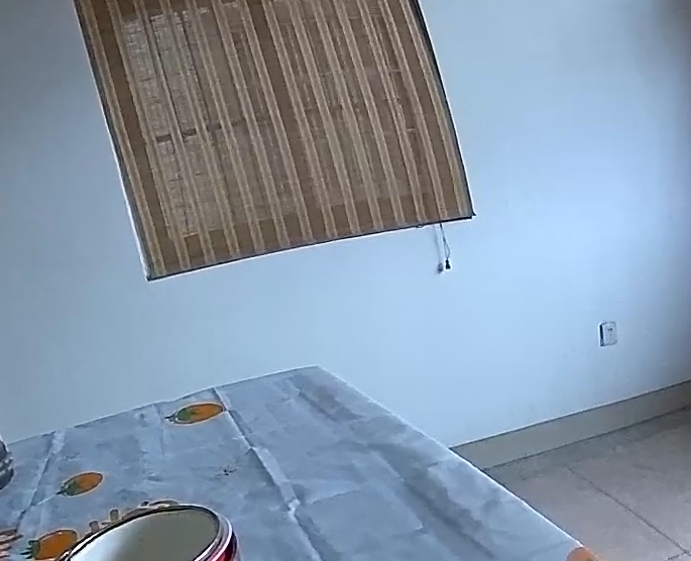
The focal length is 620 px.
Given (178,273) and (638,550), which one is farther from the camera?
(178,273)

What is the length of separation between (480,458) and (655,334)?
106.6 cm

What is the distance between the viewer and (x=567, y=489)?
209.7cm

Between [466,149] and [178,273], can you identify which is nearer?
[178,273]

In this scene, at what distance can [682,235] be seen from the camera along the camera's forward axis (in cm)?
265.0

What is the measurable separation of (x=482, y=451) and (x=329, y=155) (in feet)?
4.064

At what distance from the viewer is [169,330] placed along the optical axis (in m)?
1.976

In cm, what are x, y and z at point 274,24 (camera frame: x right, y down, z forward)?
(-18.9, -92.2, 208.0)

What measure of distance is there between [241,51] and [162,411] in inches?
60.80

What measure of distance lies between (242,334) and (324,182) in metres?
0.600

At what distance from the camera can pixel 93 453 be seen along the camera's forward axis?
0.729 meters

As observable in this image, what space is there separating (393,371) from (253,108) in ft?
3.393

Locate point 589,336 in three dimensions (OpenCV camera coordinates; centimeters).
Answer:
(103.8, 16.8, 248.9)

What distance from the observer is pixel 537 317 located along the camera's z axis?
94.51 inches

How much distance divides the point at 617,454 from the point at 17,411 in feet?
7.549

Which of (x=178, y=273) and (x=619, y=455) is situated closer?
(x=178, y=273)

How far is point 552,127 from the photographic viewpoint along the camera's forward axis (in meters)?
2.407

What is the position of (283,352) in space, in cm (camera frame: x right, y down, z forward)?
(-21.0, 24.6, 209.5)

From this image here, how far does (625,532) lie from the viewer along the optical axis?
1.754 m

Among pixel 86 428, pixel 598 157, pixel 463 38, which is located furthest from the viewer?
pixel 598 157

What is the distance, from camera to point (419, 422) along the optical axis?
2.256 m

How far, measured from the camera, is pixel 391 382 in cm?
221.8

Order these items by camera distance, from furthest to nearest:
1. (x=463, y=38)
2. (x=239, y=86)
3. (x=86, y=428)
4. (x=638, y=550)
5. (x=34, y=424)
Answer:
(x=463, y=38) > (x=239, y=86) > (x=34, y=424) > (x=638, y=550) > (x=86, y=428)
